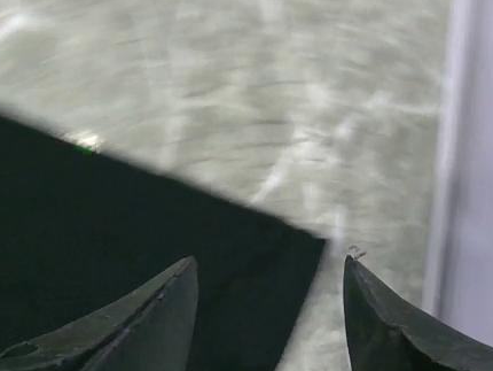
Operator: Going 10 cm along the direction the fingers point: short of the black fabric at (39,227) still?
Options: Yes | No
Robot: No
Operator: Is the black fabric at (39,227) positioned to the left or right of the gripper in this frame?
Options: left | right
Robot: left
